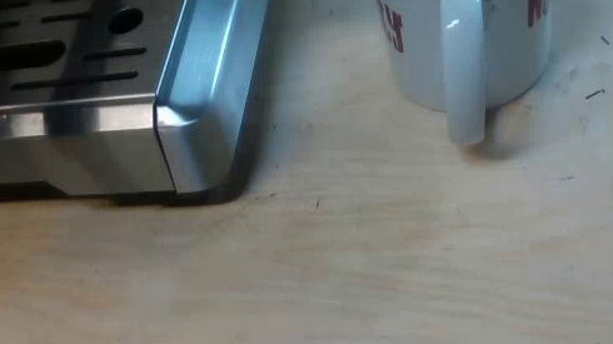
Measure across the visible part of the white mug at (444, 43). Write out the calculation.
Real size ≈ 7.6 cm
Edge pixels: (387, 43), (549, 43)
Size in pixels = 549 − 387 = 162 px
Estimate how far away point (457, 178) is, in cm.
35.4
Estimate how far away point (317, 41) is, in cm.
42.7
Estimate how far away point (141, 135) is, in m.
0.340
